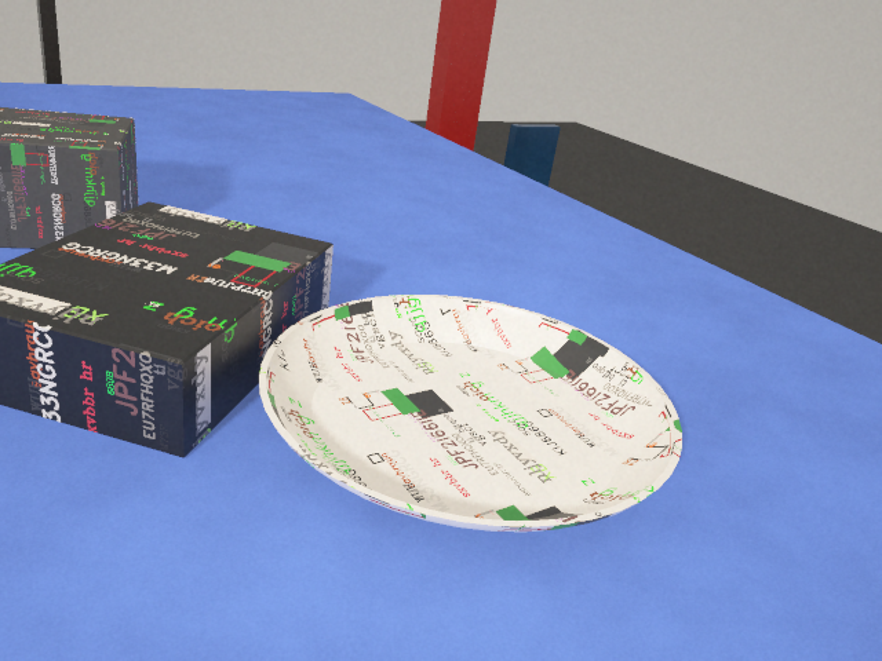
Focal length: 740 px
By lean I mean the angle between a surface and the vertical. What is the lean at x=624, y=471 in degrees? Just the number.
56
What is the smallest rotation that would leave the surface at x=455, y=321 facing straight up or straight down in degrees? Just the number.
39
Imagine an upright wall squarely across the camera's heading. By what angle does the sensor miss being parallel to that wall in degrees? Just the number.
27
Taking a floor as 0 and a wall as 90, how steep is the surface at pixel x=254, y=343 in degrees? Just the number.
90
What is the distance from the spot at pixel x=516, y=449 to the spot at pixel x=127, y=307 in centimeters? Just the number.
14
